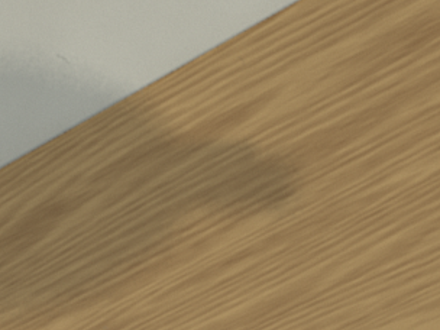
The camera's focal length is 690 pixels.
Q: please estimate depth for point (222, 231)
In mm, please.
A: 264 millimetres
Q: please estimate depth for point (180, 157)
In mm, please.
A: 254 millimetres
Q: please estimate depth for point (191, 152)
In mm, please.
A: 253 millimetres
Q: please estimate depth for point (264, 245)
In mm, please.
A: 265 millimetres
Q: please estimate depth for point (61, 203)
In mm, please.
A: 264 millimetres
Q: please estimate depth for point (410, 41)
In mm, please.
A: 234 millimetres
